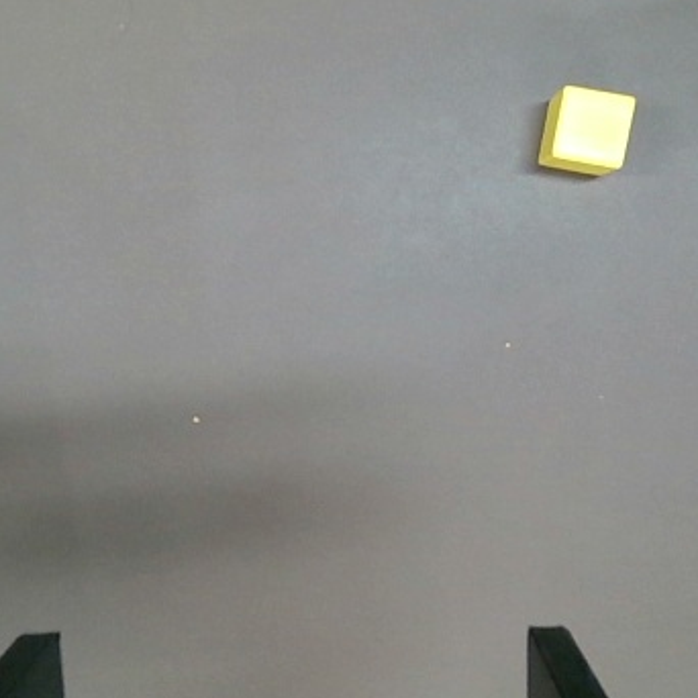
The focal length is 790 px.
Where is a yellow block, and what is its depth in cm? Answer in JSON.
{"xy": [584, 137], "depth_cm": 52.8}
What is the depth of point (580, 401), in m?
0.60
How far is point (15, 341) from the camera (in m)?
0.61
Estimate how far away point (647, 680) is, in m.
0.62
